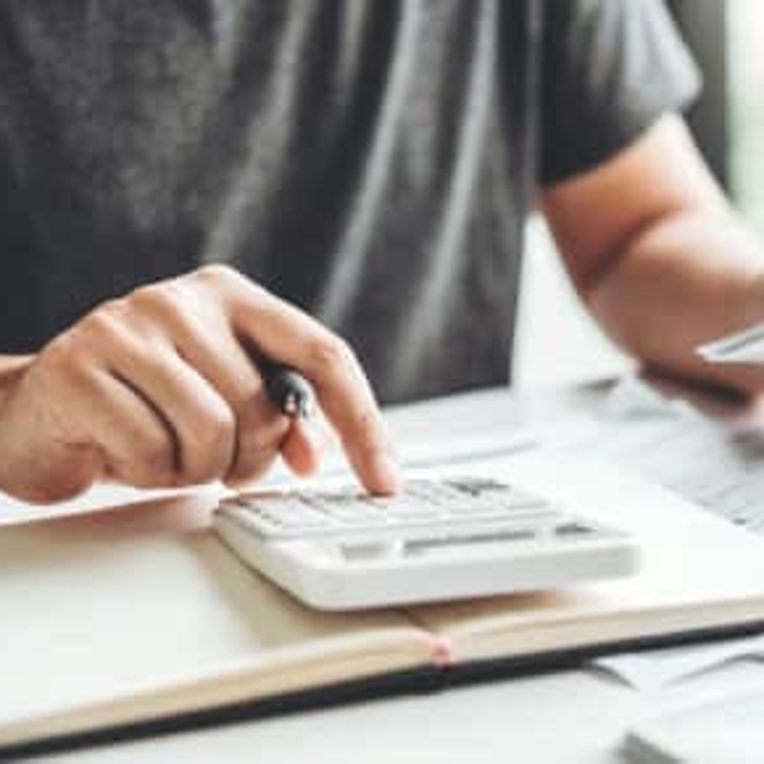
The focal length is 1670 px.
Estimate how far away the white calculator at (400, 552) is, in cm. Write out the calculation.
Edge pixels: (239, 557), (613, 525)
Physical size ≈ 13.4 cm
Size in pixels = √((613 - 239)² + (557 - 525)²) = 375 px
Depth = focal length × physical size / size in pixels = 1670 × 13.4 / 375 = 59.7 cm
